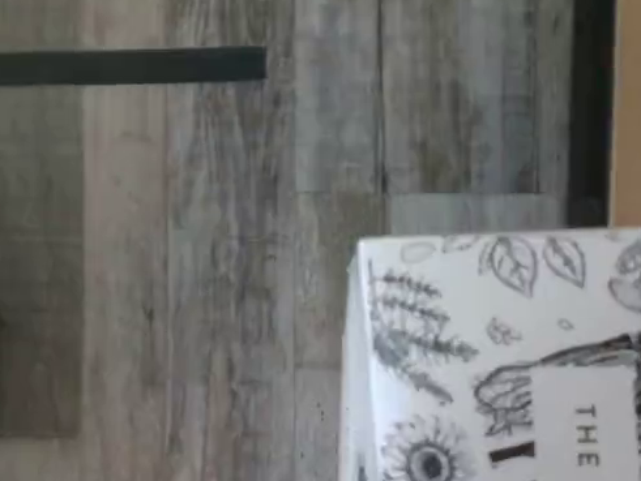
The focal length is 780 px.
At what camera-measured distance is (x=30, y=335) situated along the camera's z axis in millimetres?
445

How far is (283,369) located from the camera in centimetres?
43.7

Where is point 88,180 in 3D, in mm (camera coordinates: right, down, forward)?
(-130, -33, 445)

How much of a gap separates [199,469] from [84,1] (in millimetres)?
268

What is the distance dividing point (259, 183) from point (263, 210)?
0.050ft

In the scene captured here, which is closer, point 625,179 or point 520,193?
point 625,179

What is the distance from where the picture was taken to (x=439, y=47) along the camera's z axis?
1.432 feet

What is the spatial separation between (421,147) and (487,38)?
69 millimetres

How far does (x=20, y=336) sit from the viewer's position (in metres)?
0.445

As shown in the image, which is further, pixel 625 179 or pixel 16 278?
pixel 16 278

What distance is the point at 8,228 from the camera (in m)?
0.447

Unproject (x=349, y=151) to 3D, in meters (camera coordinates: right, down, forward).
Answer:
(0.016, -0.049, 0.437)

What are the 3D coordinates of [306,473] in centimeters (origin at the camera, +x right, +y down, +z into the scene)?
(-0.8, 13.0, 43.6)

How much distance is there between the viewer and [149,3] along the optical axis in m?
0.444

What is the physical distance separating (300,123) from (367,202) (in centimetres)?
5.7

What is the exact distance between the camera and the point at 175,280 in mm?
442

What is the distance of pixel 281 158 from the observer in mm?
439

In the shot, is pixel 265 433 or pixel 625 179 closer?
pixel 625 179

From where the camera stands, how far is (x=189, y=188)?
44.2 cm

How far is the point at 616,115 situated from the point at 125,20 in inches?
10.43

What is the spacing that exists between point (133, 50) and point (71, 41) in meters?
0.035
